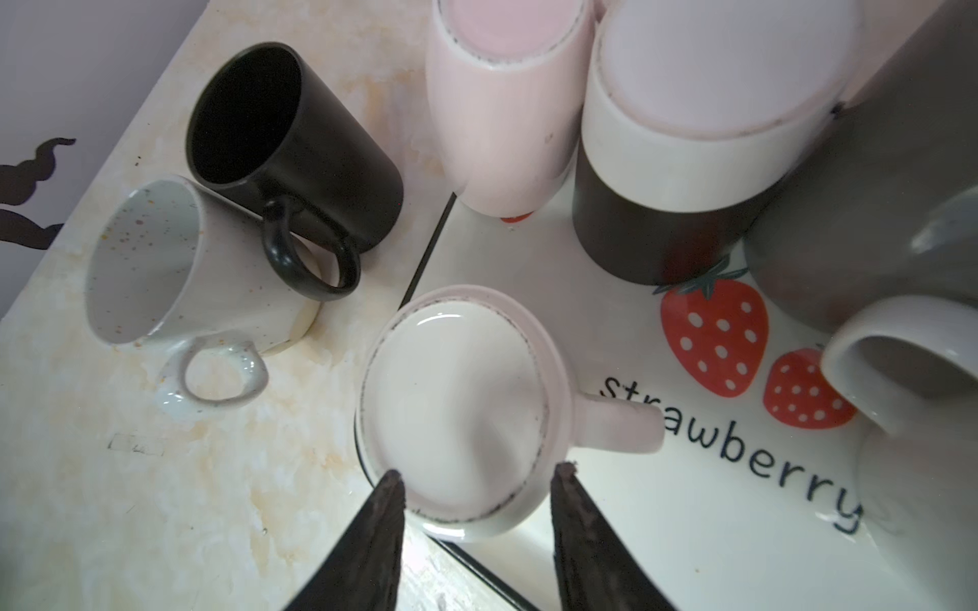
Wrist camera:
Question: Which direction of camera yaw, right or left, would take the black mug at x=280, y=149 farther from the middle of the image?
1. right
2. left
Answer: 1.

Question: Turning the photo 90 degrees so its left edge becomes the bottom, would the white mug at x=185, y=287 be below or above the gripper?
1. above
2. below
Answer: 2.

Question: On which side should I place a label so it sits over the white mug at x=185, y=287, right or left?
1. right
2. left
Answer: 2.

